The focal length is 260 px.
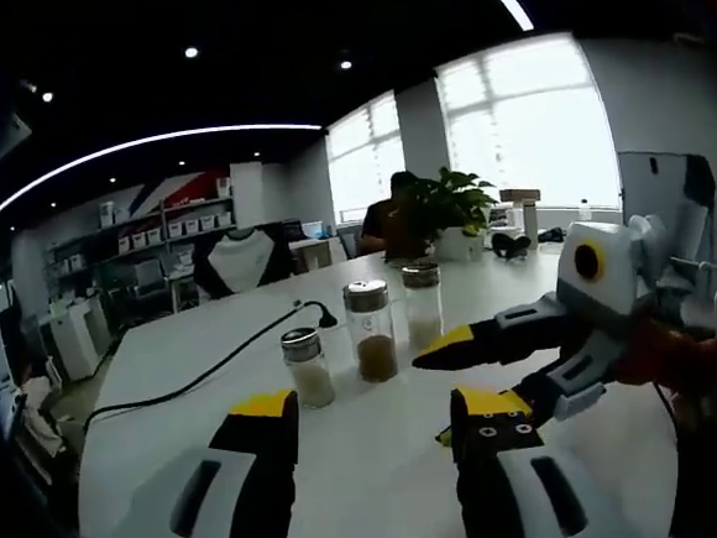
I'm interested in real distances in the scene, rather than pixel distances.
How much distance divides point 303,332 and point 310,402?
85 mm

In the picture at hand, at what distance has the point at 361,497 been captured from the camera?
14.8cm

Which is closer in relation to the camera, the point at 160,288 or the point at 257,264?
the point at 257,264

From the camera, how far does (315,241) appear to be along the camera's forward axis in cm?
314.2

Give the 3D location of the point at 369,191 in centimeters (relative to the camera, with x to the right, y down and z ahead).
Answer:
(14.5, -114.6, 371.8)

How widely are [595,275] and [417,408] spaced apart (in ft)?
0.724

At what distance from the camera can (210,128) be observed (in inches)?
109.34

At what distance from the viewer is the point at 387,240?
1.125 metres

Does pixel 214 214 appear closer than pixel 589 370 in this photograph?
No

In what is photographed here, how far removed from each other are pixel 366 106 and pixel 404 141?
3.353 ft

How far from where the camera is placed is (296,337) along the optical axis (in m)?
0.274

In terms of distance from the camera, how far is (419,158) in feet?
9.252

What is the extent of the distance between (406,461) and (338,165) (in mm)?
4404

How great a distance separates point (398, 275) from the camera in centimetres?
86.2

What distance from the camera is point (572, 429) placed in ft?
0.479

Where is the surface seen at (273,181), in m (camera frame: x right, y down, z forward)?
(-1.815, -1.864, 5.130)

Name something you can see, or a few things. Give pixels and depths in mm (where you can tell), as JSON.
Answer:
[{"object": "white table", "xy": [195, 447], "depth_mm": 202}, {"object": "black cable", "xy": [208, 372]}, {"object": "potted plant", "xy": [449, 212], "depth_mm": 928}, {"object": "brown-filled seasoning bottle", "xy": [371, 332], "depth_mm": 303}]

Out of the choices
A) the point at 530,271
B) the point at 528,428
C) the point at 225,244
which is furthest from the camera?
the point at 225,244
